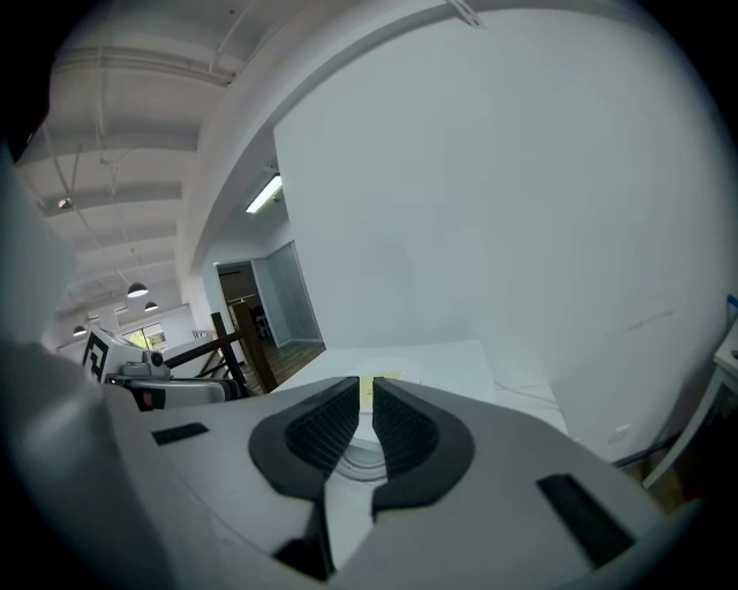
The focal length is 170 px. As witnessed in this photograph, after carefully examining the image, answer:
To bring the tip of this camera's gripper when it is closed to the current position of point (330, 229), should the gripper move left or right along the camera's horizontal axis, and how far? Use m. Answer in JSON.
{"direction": "left", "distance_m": 0.130}

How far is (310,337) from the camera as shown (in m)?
4.040

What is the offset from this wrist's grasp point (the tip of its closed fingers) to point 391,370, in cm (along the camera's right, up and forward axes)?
(5.4, -9.5, 21.8)

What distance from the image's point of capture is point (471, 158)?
0.337 meters

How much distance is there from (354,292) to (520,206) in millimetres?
557

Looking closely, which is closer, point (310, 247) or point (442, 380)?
point (442, 380)

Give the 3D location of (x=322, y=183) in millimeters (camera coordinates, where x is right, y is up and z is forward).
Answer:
(-170, 418, 578)

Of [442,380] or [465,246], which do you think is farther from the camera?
[465,246]

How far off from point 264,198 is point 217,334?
2.382 meters

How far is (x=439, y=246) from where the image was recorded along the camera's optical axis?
442 millimetres

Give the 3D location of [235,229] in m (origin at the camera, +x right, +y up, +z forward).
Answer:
(-3.080, 1.527, 3.369)

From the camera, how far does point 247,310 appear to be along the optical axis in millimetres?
1530

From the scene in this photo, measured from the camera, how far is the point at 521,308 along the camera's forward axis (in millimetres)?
367

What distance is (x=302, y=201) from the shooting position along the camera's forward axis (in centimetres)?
64.5

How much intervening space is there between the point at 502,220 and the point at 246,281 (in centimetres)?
493.4

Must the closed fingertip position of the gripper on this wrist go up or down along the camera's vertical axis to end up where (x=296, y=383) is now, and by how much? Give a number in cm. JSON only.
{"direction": "down", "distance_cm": 16.0}

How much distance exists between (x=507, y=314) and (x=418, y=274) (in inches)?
10.71

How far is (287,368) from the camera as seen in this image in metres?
3.076

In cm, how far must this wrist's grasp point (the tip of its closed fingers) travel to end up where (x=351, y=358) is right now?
37.0

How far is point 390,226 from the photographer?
0.498 meters

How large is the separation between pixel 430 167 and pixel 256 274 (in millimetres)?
4617

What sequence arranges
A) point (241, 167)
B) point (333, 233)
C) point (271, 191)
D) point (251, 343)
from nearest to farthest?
point (333, 233) < point (241, 167) < point (251, 343) < point (271, 191)

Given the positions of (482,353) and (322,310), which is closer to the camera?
(482,353)

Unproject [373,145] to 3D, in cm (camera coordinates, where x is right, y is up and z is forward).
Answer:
(1.7, 47.0, 44.9)

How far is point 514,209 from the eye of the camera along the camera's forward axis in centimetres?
32.2

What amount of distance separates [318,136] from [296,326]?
4252 mm

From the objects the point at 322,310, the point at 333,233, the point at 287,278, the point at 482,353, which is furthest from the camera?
the point at 287,278
